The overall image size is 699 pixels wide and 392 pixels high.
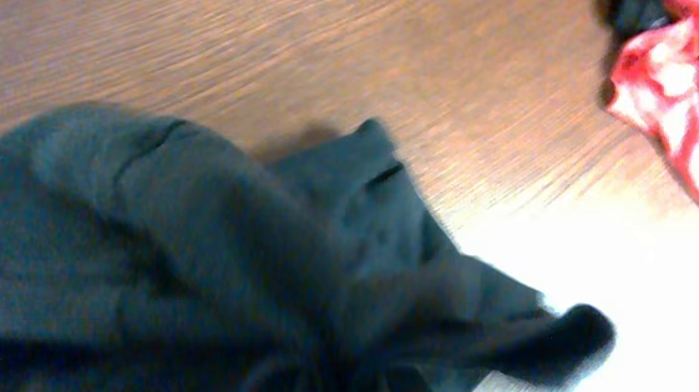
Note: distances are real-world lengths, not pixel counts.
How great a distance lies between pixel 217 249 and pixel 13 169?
0.10 metres

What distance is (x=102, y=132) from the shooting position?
0.658 ft

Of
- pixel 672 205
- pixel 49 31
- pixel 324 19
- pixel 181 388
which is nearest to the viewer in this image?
pixel 181 388

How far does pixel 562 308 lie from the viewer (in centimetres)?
25.5

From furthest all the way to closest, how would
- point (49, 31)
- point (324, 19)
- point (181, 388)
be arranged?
point (324, 19), point (49, 31), point (181, 388)

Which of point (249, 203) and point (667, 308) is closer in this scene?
point (249, 203)

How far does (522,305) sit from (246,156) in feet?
0.60

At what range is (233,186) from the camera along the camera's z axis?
197mm

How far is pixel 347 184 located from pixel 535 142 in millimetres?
146

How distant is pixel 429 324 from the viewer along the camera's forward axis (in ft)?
0.67

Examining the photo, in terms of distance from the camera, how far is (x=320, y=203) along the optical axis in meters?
0.21

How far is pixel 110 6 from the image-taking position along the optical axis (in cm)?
22.2

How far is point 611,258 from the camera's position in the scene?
0.28 meters

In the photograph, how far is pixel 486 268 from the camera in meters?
0.24

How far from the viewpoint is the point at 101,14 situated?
21.9 cm

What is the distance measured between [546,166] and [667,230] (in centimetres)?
10.9

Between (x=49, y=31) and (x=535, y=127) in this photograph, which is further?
(x=535, y=127)

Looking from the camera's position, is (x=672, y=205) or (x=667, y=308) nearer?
(x=667, y=308)

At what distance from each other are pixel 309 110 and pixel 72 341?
0.17m

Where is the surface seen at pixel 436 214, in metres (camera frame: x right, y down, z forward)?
(0.053, 0.011, 0.245)

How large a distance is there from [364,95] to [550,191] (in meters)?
0.14

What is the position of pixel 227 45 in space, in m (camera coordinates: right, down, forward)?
(-0.071, -0.087, 0.235)

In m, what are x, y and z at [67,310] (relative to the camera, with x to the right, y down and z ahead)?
(-0.129, 0.052, 0.181)
